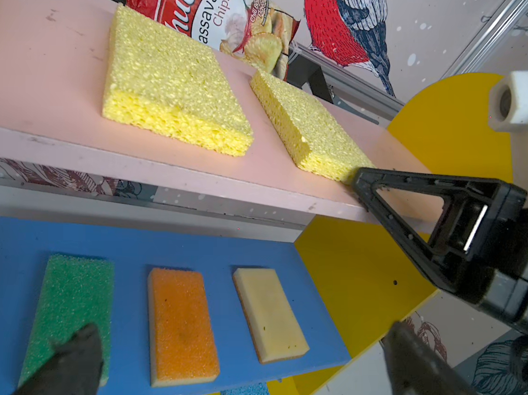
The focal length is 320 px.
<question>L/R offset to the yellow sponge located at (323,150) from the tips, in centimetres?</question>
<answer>It's 5.7 centimetres to the right.</answer>
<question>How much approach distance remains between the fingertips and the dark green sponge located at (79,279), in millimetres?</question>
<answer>185 millimetres from the fingertips.</answer>
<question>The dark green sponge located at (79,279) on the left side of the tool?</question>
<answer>Yes.</answer>
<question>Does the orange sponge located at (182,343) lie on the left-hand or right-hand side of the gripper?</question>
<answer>Looks like left.</answer>
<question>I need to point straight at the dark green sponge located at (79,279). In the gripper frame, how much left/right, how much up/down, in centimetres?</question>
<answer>You'd move 16.9 centimetres to the left and 17.4 centimetres down.</answer>
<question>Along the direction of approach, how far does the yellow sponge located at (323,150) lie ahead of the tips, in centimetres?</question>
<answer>12.9 centimetres ahead.</answer>
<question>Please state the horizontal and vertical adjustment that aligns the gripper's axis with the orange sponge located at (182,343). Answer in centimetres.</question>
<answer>To center the orange sponge located at (182,343) on the tool axis, the gripper moves 6.0 centimetres to the left and 23.5 centimetres down.</answer>
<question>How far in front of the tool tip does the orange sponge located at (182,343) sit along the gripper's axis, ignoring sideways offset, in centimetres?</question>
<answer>It's 15.8 centimetres.</answer>
